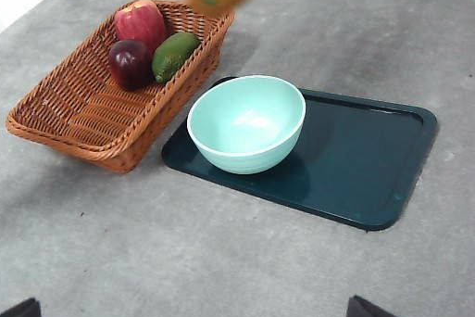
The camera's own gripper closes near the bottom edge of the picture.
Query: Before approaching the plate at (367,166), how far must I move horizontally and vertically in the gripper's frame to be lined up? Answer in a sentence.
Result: The alignment correction needed for the plate at (367,166) in the gripper's frame is 17.2 cm to the right and 3.7 cm down.
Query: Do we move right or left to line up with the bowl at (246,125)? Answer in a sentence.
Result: With the gripper as reference, the bowl at (246,125) sits to the right.
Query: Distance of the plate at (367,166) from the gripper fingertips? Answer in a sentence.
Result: The gap from the gripper tips to the plate at (367,166) is around 34.6 cm.
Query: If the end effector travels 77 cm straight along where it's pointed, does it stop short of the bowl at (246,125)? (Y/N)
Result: N
